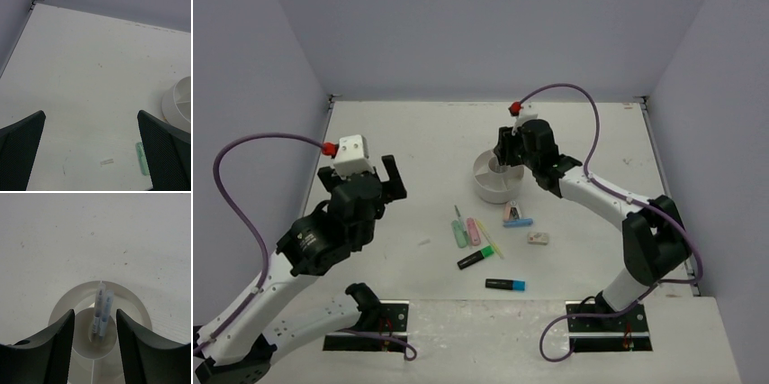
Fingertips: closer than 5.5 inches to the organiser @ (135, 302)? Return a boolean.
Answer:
True
